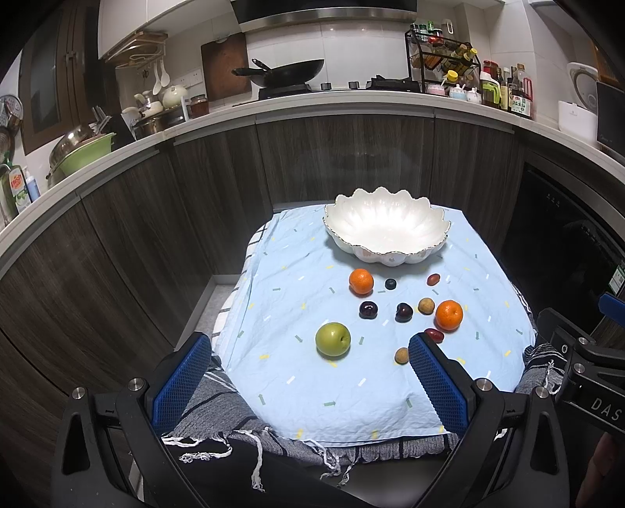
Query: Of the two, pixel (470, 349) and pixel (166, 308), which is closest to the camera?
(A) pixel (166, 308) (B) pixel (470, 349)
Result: B
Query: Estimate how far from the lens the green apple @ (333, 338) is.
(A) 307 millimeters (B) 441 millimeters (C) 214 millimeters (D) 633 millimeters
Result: A
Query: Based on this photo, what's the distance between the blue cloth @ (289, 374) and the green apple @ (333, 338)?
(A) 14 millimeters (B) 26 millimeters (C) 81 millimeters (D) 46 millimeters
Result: C
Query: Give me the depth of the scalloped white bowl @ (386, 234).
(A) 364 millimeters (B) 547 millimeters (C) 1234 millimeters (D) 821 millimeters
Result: B
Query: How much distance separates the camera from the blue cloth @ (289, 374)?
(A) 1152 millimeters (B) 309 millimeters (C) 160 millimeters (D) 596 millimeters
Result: B
